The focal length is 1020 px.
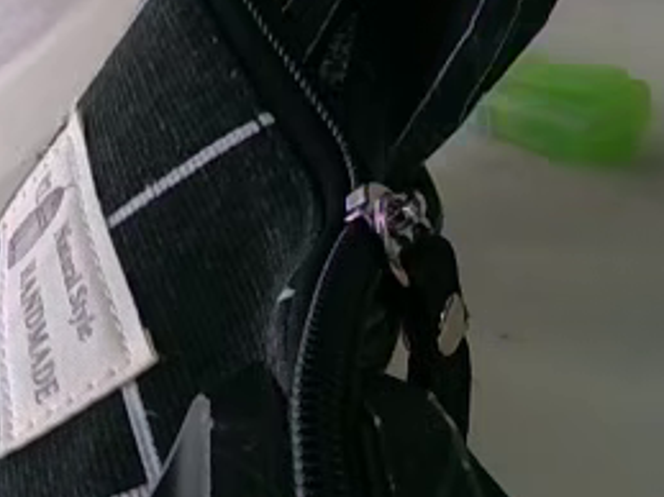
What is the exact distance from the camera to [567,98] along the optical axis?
0.26 metres

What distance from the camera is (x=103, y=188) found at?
0.14 metres

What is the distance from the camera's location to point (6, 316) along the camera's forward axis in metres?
0.15

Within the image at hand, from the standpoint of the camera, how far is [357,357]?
0.09 metres

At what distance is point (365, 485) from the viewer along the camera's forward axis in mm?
72

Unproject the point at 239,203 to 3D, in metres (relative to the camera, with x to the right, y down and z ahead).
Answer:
(-0.012, -0.005, 0.127)

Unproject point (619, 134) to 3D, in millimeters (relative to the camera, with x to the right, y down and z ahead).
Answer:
(67, -26, 252)

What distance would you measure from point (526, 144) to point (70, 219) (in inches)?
5.72

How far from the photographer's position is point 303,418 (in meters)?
0.08

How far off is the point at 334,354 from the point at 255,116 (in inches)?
2.12

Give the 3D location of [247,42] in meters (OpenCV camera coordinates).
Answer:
(-0.011, -0.027, 0.137)

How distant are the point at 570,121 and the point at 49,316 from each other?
157mm

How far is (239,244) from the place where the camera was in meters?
0.12

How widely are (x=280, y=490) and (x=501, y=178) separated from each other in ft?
0.62

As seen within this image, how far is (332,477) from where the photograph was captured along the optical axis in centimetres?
7.2

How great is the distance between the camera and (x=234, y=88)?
0.444 feet
